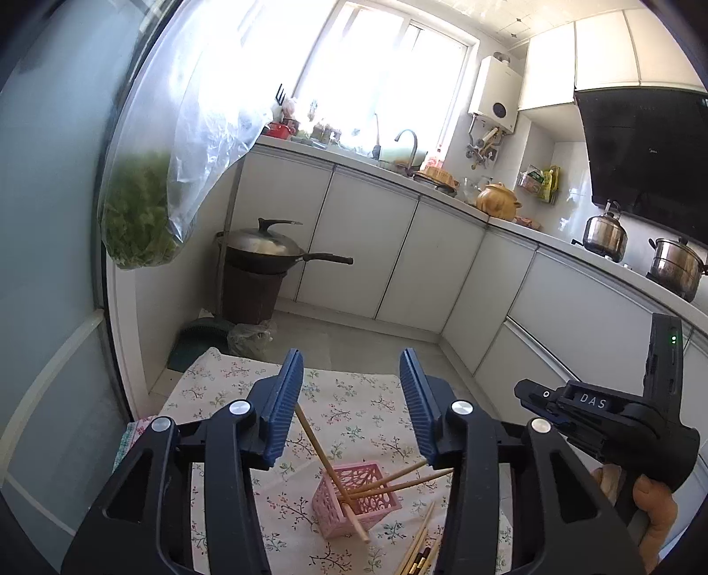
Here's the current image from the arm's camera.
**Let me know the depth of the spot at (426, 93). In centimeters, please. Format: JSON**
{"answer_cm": 153.7}

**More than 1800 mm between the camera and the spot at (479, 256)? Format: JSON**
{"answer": false}

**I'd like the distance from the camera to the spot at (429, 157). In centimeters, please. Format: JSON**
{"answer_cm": 165.3}

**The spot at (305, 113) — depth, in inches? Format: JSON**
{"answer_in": 57.2}

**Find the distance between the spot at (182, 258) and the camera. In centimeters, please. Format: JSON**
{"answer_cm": 71.8}

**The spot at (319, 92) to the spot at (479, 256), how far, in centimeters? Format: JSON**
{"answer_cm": 145.8}

